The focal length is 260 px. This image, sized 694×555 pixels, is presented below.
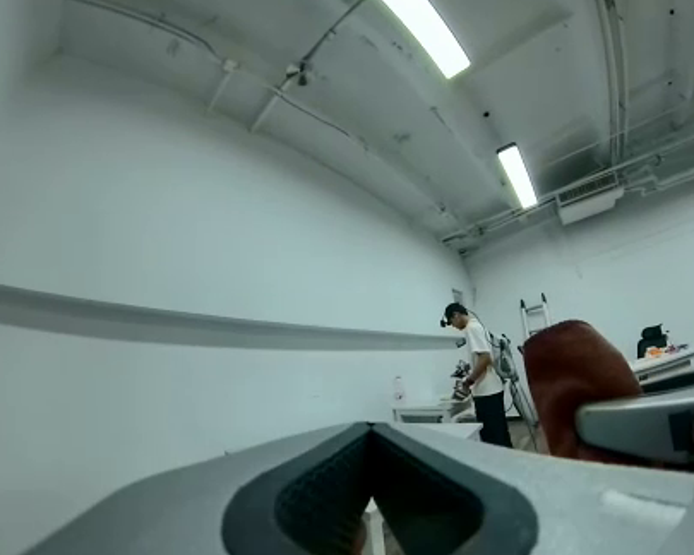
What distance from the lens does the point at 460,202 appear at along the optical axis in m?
3.344

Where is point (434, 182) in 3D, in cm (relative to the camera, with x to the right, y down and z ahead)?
(106.2, -118.7, 298.8)

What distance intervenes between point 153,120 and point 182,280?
1.136 metres

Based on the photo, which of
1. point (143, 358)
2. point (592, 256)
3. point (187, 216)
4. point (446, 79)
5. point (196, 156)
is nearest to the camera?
point (143, 358)

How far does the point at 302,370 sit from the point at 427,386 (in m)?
1.591

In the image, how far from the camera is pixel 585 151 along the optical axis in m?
2.369

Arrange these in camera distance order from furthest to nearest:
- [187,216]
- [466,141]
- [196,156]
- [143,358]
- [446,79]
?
[466,141] > [446,79] > [196,156] > [187,216] > [143,358]

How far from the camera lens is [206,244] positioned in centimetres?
143.0

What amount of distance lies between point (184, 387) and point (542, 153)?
13.376ft

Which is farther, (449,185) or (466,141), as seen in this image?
(449,185)

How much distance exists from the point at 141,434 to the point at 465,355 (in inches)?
148.49

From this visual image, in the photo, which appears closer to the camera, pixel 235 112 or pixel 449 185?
pixel 235 112

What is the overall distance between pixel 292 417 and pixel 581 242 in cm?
432.9

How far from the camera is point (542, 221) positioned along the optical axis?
11.232 feet

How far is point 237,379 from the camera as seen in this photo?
1416 mm

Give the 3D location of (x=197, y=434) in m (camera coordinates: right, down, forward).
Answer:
(-0.810, 0.822, 1.147)

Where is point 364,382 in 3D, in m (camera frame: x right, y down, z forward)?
(0.137, 0.883, 2.049)

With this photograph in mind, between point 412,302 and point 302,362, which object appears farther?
point 412,302

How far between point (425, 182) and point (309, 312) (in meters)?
2.184

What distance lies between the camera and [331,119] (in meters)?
1.960

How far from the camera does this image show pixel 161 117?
4.674 ft

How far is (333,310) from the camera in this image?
6.259 ft

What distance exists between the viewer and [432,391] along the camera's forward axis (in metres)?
2.647
